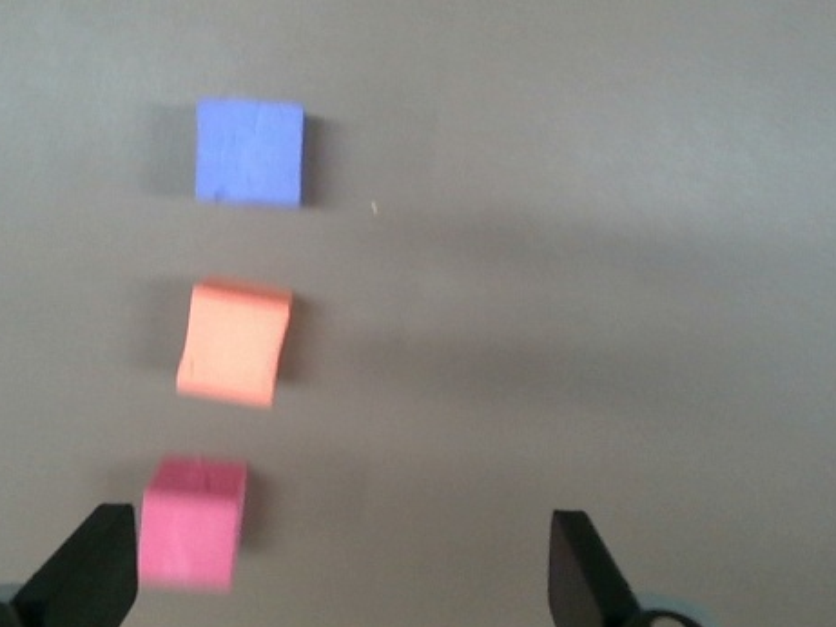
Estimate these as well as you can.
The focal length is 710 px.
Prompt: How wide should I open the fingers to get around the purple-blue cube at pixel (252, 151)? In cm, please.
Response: The purple-blue cube at pixel (252, 151): about 6.3 cm.

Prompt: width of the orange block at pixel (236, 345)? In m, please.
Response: Around 0.062 m, I'd say.

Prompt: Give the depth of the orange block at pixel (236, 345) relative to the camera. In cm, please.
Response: 45.5 cm, roughly.

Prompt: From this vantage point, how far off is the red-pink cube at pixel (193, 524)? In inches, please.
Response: It's roughly 17.6 in from the lens.

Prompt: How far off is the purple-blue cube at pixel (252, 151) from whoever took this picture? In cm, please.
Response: 41.7 cm, roughly.

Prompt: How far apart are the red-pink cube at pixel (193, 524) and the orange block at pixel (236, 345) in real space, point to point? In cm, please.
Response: roughly 11.8 cm

